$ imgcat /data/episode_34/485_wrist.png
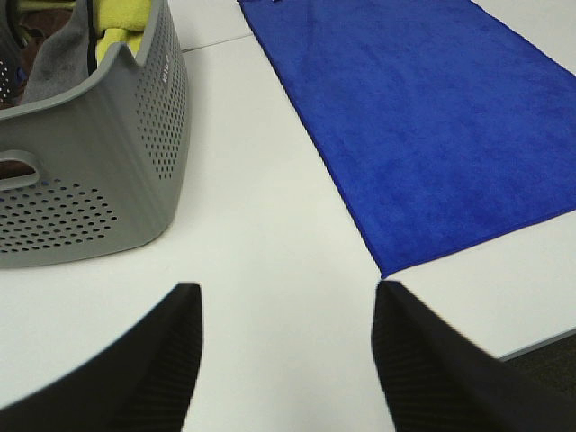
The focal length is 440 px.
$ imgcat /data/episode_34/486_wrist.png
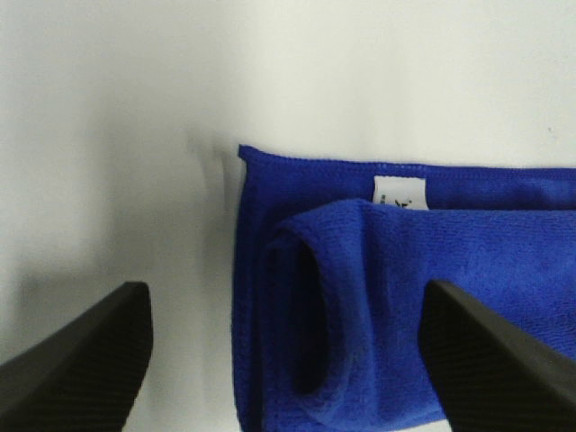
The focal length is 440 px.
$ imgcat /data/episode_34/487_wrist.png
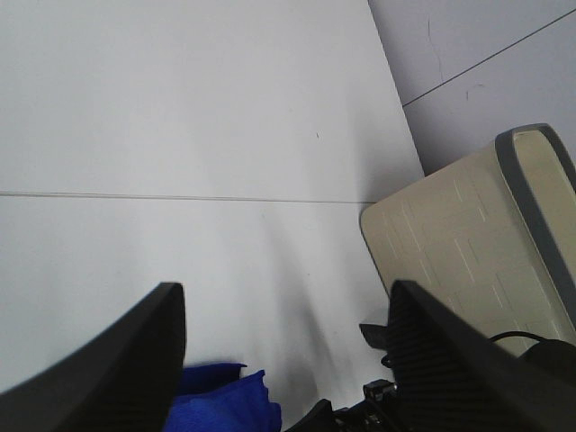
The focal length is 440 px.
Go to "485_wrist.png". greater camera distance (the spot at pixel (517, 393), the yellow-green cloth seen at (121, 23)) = the yellow-green cloth seen at (121, 23)
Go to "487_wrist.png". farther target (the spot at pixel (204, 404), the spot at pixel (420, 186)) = the spot at pixel (420, 186)
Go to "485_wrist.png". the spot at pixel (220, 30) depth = 726mm
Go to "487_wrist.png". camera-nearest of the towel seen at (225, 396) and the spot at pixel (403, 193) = the towel seen at (225, 396)
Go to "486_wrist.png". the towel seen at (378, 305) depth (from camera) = 150mm
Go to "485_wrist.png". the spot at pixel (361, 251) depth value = 424mm
